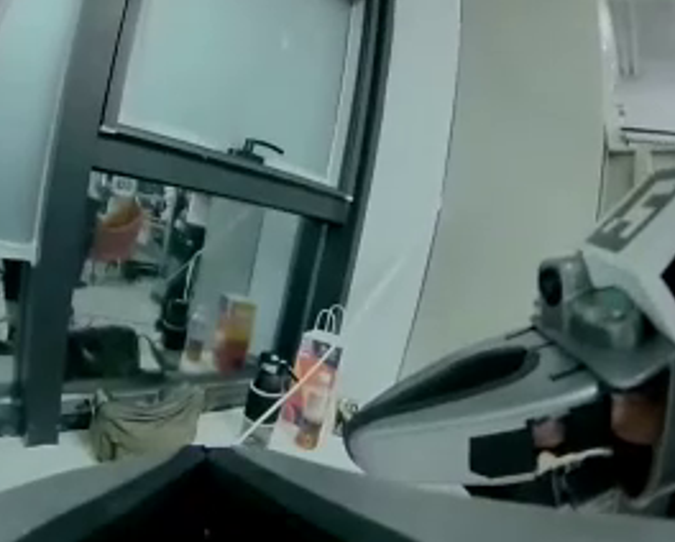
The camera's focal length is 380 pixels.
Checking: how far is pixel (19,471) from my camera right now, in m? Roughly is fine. Approximately 0.53 m
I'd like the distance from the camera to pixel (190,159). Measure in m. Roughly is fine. Approximately 0.83 m
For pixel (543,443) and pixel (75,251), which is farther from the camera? Pixel (75,251)
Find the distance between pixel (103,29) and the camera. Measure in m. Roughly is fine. Approximately 0.59 m
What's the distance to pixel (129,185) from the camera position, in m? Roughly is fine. Approximately 0.85 m
